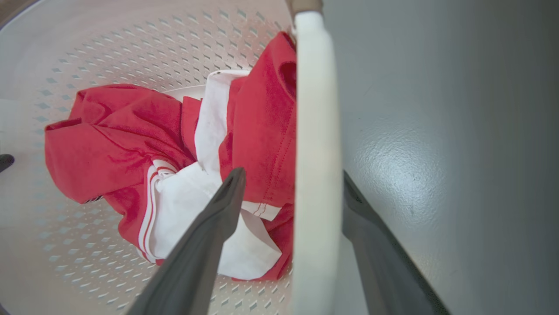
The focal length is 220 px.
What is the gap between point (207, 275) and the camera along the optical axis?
0.222 ft

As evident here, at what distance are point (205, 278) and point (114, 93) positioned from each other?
0.193 meters

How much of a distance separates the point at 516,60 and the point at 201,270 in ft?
0.849

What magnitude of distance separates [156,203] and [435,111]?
0.820ft

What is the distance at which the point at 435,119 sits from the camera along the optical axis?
0.185 m

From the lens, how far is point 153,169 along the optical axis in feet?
0.563

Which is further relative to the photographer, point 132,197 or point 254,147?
point 132,197

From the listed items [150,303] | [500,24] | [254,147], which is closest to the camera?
[150,303]

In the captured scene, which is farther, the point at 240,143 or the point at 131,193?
the point at 131,193

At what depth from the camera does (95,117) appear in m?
0.176

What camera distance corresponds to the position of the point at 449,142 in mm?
181

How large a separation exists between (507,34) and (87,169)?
36.7 centimetres

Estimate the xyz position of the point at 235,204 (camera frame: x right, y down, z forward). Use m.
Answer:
(-0.018, 0.020, 0.087)

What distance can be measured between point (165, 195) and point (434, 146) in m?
0.231

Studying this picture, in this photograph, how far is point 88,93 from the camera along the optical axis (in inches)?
7.03

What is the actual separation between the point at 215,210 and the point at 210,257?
0.63 inches

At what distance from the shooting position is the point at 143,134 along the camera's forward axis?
17.6cm

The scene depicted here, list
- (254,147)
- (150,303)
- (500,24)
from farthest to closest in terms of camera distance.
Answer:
(500,24), (254,147), (150,303)

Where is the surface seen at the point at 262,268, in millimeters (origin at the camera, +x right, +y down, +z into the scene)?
(-14, 89, 166)

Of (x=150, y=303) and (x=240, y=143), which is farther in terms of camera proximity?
(x=240, y=143)

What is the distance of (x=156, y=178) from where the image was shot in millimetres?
168

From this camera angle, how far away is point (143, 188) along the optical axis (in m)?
0.179

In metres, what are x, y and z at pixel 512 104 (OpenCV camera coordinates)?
(0.188, -0.041, 0.165)
